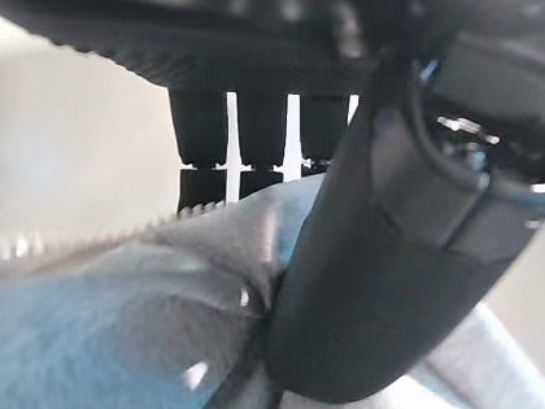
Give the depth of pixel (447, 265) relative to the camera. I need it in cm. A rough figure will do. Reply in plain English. Pixel (447, 265) sits 6 cm from the camera.
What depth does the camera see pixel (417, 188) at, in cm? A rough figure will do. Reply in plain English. In camera coordinates, pixel (417, 188) has a depth of 5 cm.
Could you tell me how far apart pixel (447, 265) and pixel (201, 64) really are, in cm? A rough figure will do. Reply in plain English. Between pixel (447, 265) and pixel (201, 64), the distance is 5 cm.
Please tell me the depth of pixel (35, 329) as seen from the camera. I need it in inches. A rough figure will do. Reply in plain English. Pixel (35, 329) has a depth from the camera of 4 in.
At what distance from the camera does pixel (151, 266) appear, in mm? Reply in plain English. The camera sees pixel (151, 266) at a depth of 93 mm.
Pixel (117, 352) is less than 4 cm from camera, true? no
